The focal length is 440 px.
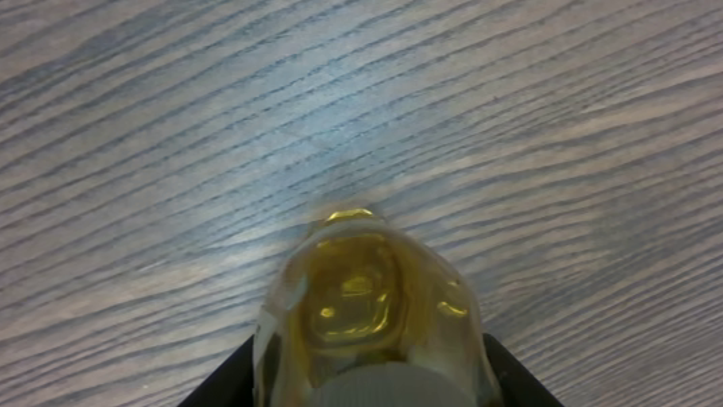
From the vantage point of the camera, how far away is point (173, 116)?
7.49 inches

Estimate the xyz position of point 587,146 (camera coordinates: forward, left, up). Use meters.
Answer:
(0.201, -0.106, 0.027)

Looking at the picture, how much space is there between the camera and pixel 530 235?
0.657 ft

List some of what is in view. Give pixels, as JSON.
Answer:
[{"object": "bottle", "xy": [366, 293]}]

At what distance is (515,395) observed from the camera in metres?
0.069

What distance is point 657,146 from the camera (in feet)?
0.667

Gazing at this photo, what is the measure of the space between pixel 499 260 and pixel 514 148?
0.052 metres

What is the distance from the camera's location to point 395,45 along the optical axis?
0.641 ft

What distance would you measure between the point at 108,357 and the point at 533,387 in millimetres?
186

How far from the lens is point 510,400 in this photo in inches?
2.76

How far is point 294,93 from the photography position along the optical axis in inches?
7.60

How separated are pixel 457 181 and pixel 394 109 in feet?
0.141

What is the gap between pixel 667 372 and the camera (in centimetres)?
20.5

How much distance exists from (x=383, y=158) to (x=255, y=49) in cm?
7.4

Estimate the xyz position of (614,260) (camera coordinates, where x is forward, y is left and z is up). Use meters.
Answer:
(0.203, -0.120, -0.027)
